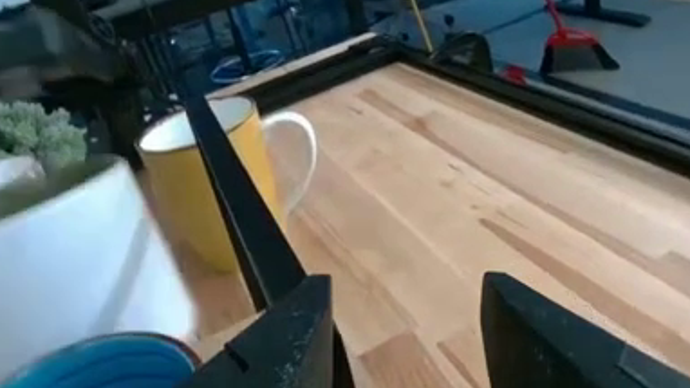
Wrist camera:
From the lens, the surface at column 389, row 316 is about 0.38 m away.
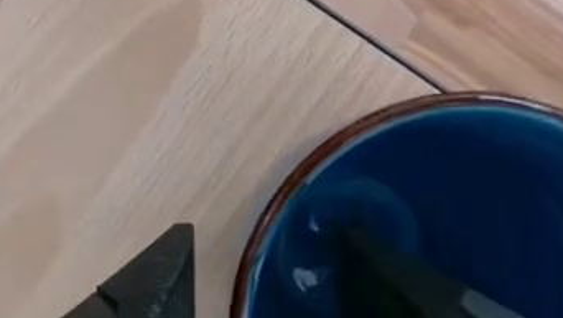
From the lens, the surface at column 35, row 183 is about 0.19 m away.
